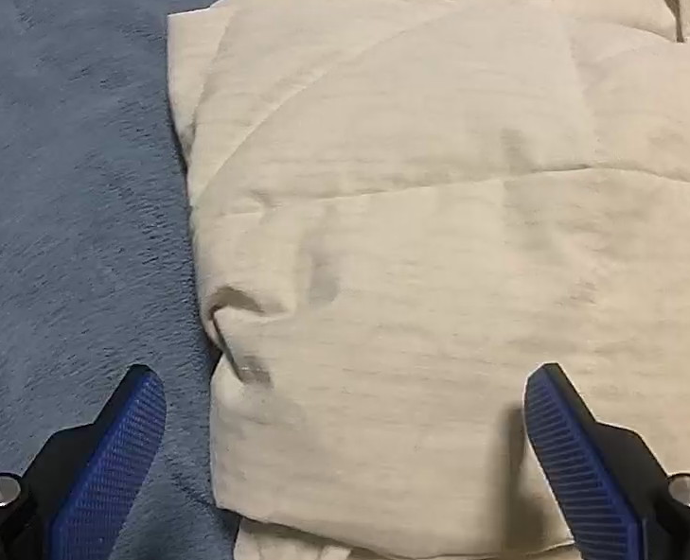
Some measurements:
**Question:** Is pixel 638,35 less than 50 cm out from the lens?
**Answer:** yes

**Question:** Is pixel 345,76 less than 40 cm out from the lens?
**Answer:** yes

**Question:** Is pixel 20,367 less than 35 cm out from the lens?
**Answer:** yes

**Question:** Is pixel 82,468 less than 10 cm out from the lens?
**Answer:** yes

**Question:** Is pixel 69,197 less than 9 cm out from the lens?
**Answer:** no

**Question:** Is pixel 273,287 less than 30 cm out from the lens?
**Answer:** yes

